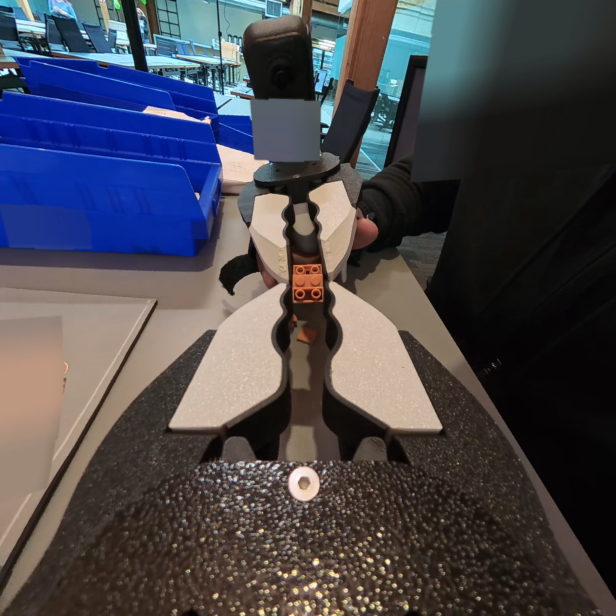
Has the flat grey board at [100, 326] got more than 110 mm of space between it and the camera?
yes
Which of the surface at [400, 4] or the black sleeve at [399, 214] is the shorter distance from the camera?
black sleeve at [399, 214]
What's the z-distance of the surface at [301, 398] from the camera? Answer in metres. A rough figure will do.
0.20
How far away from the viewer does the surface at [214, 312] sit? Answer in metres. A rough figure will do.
0.25
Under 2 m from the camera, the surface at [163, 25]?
no
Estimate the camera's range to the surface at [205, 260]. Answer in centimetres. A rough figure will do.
30
